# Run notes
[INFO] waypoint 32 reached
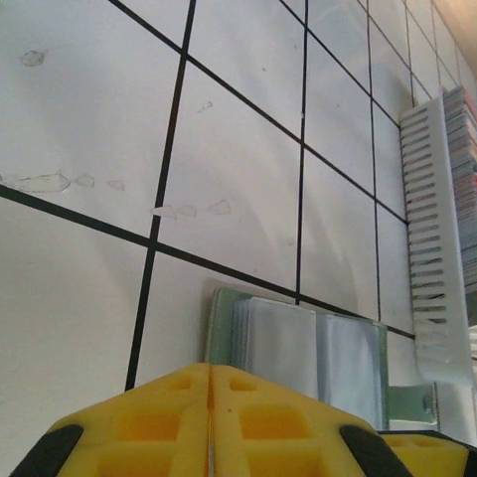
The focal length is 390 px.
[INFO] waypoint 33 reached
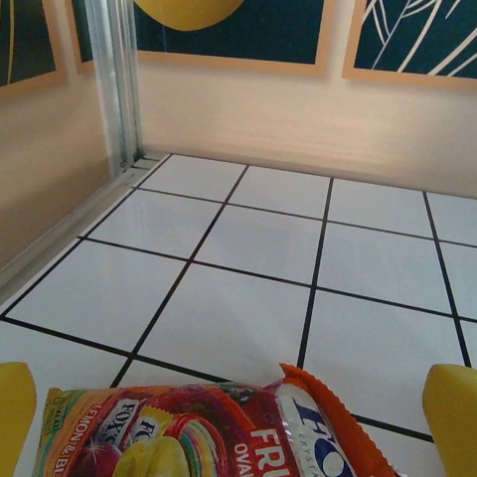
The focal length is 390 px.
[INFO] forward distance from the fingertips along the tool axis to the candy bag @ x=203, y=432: 37 millimetres
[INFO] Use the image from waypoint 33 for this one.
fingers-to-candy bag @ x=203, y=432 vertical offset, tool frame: down 65 millimetres
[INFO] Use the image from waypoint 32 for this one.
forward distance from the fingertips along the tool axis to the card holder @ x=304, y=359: 80 millimetres
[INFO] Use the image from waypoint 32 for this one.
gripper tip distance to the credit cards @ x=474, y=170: 328 millimetres
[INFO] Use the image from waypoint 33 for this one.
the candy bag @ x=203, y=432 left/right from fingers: left 9 millimetres
